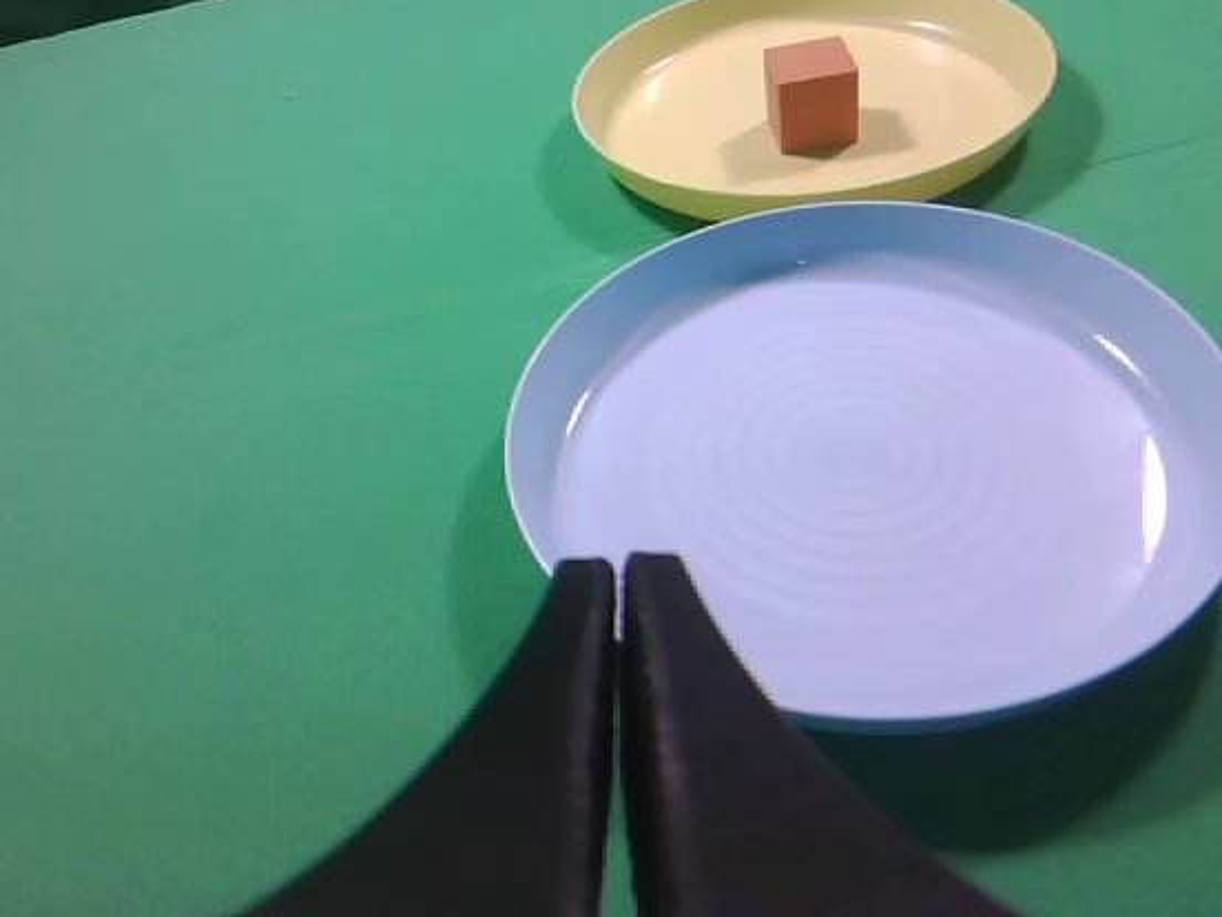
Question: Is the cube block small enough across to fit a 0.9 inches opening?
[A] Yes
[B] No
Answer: B

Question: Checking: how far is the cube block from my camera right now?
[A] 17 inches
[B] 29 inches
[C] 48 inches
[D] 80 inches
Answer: A

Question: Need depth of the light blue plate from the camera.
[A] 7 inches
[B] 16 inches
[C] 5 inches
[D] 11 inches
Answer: D

